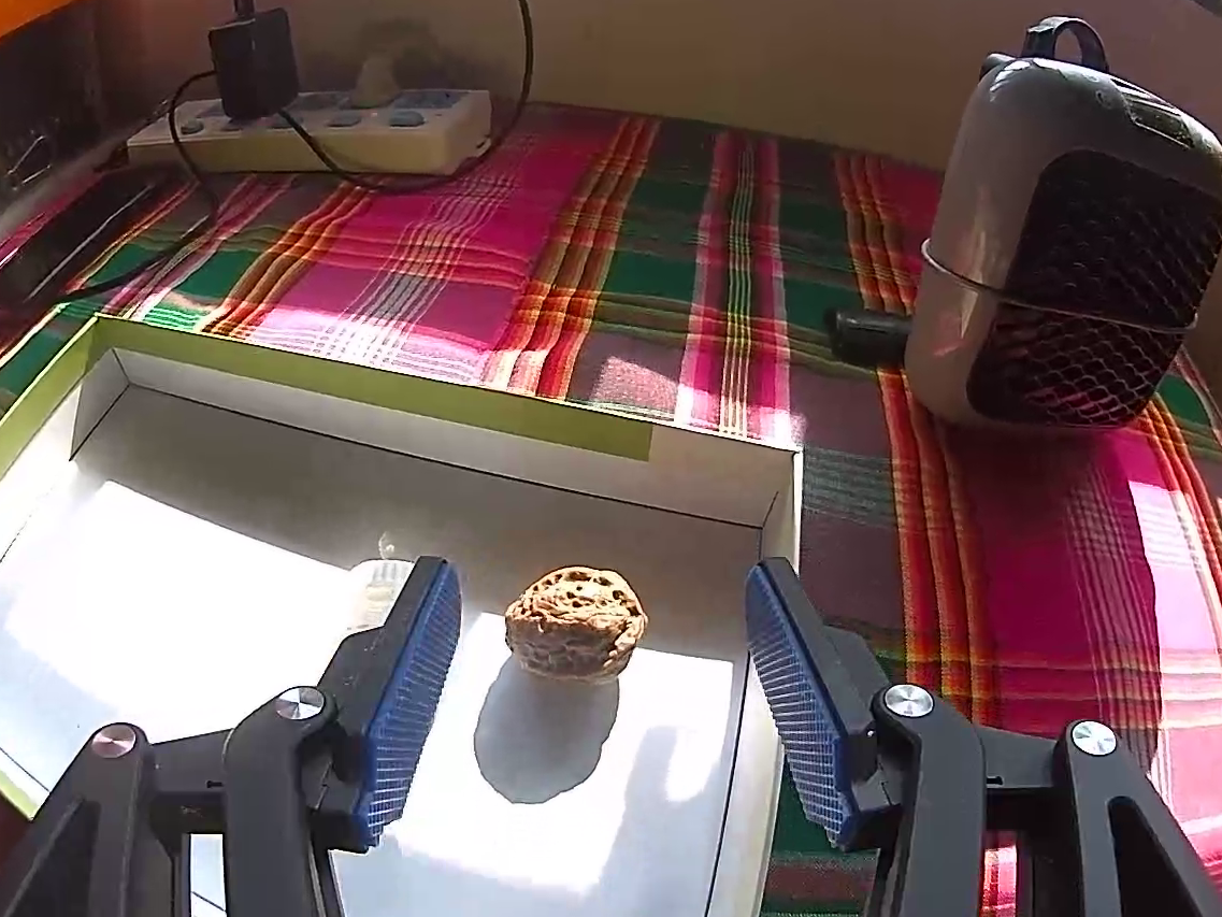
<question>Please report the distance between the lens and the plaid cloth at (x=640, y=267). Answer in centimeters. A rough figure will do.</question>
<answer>It's roughly 28 cm from the lens.</answer>
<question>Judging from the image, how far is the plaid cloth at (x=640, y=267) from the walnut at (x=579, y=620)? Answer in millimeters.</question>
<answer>approx 182 mm</answer>
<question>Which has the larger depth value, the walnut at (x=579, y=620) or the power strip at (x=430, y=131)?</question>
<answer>It's the power strip.</answer>
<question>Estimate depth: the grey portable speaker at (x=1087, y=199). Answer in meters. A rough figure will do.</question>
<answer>About 0.15 m from the camera.</answer>
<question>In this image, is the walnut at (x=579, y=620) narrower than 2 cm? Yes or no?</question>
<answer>no</answer>
